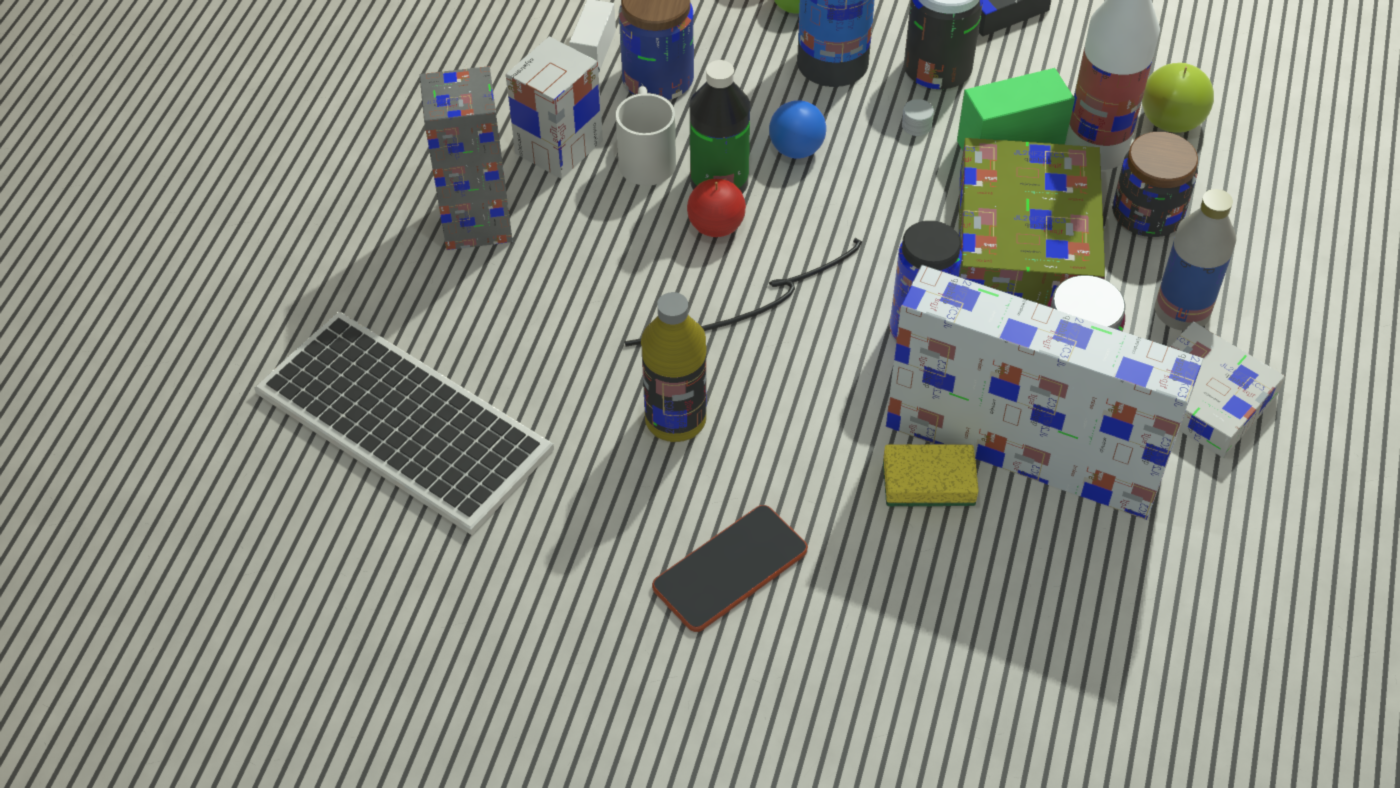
Depth of the bottle located at (719, 129) from the viewer? Answer in feet. Answer: I'd estimate 6.6 ft.
Straight-line distance, the block located at (1018, 110) to the mug located at (646, 138)? Answer in feet. Answer: It comes to 1.4 ft.
Depth estimate for the box located at (466, 157), please. Answer in feet. Answer: That's 6.4 ft.
Depth of the mug located at (646, 138) from the viewer? Answer in feet. Answer: It's roughly 6.7 ft from the lens.
Looking at this photo, what's the depth of the block located at (1018, 110)? Answer in feet. Answer: Roughly 6.8 ft from the viewpoint.
